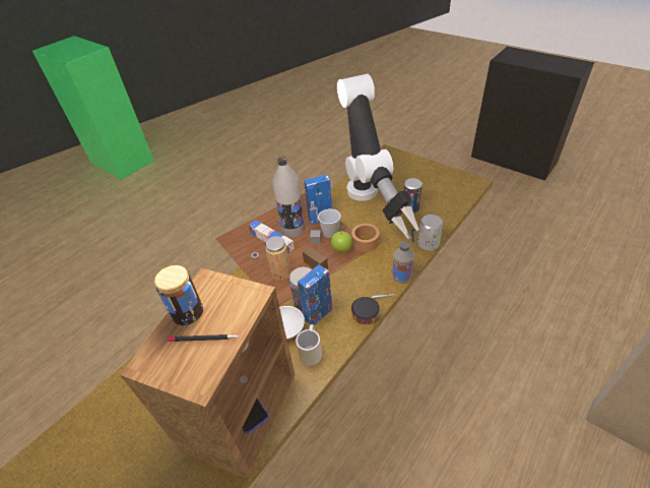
Find the distance between the bottle located at <287, 199> and the camera. Give it in feet. 4.9
Which one is less deep in the scene, the block located at <314, 258> or the jar located at <179, 295>? jar
I'd like the distance from the camera to the can located at <365, 310>. Give it in feet. 4.3
What's the depth of the surface at <281, 401> in this frame (feet)? 3.8
Compute the depth of the surface at <577, 481> in camera coordinates. Give it in feet. 5.8
